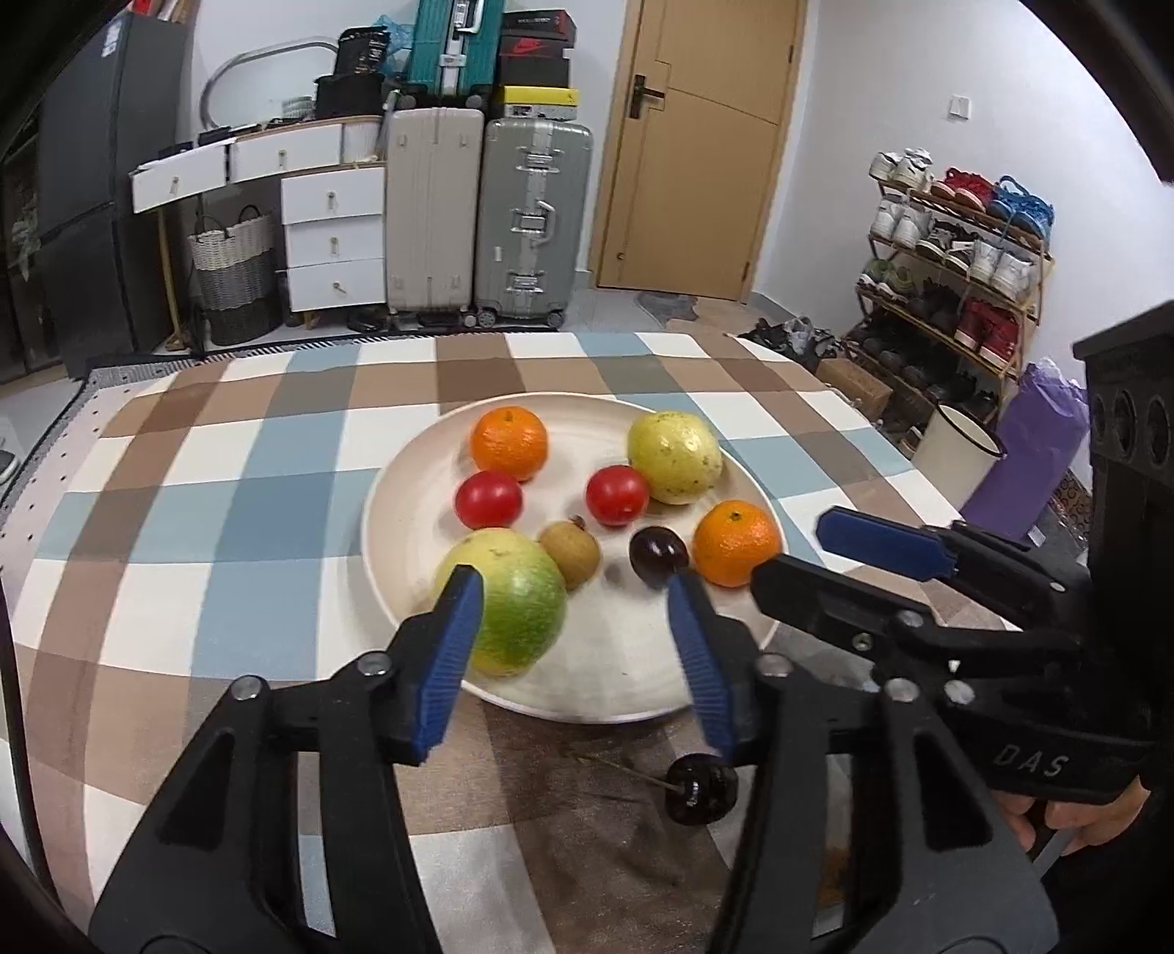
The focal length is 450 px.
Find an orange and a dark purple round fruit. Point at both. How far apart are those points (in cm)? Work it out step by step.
Orange: pixel (507, 439), depth ≈ 26.8 cm
Dark purple round fruit: pixel (658, 555), depth ≈ 21.8 cm
Offset in the image plane ≈ 10.1 cm
Depth offset = 26.8 − 21.8 = 5.0 cm
Straight-line distance = √(offset in the image plane² + depth offset²) = √(10.1² + 5.0²) = 11.3 cm
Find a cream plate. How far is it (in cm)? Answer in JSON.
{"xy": [613, 667], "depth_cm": 20.1}
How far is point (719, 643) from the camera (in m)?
0.087
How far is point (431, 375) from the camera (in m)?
0.389
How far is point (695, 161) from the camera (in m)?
2.111
